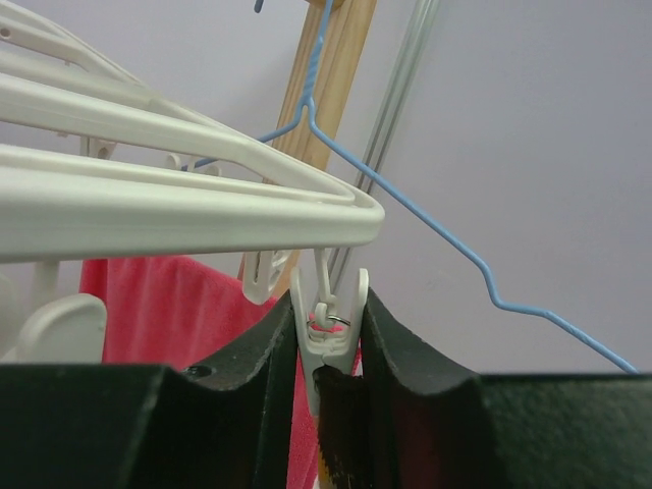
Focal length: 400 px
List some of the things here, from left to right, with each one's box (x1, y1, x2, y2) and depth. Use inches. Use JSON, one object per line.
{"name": "white plastic drying rack", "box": [0, 0, 384, 362], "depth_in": 2.2}
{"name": "red cloth", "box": [79, 256, 318, 489], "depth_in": 11.8}
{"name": "wooden post", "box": [272, 0, 376, 296], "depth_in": 9.2}
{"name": "grey metal pole", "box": [328, 0, 439, 293], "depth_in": 27.4}

